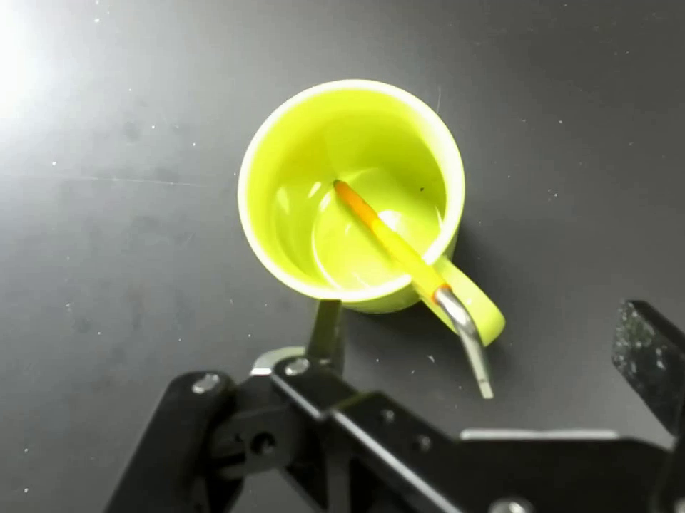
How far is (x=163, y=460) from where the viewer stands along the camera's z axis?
9.0cm

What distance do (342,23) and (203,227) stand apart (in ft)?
0.48

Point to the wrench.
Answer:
(392,242)

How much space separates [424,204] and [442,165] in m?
0.07

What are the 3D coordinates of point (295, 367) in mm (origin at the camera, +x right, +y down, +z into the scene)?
(-10, 25, 117)

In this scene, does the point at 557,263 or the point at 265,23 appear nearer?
the point at 557,263

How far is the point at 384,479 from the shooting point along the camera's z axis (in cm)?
8.3

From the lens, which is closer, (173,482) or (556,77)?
(173,482)

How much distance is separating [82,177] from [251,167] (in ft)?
0.56

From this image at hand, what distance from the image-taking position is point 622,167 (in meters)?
0.27

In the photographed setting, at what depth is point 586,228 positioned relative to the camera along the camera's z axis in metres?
0.27

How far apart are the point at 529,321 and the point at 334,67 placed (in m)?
0.18

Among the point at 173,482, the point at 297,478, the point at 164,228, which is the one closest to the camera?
the point at 173,482

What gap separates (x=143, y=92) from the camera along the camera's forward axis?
328 millimetres

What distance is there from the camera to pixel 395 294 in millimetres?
201

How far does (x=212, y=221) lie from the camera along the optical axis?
30.7 centimetres

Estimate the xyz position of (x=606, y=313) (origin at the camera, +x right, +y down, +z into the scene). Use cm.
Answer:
(13.5, 3.0, 25.9)

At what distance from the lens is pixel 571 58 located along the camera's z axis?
28.2 cm
